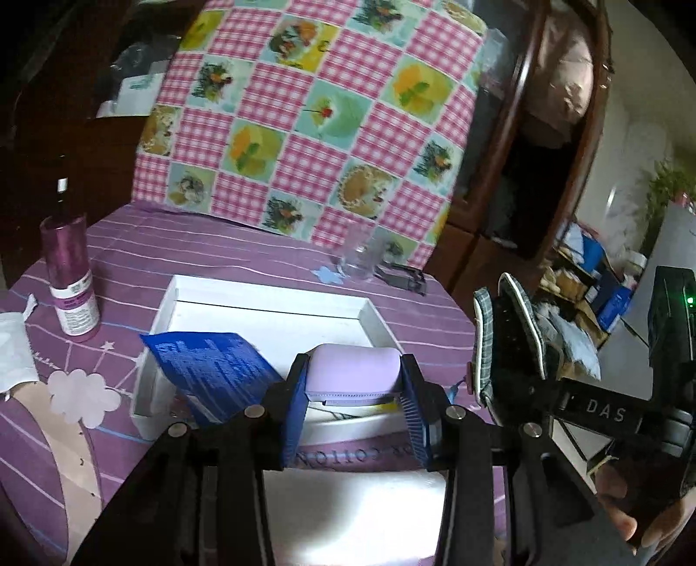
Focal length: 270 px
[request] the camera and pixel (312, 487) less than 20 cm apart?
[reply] yep
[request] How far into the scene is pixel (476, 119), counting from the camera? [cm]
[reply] 52.6 cm
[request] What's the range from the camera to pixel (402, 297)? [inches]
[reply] 20.7 in
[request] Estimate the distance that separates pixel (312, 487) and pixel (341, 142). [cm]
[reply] 53.0 cm
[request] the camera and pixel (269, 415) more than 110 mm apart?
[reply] nope
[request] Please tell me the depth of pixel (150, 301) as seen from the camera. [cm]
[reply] 27.2 cm
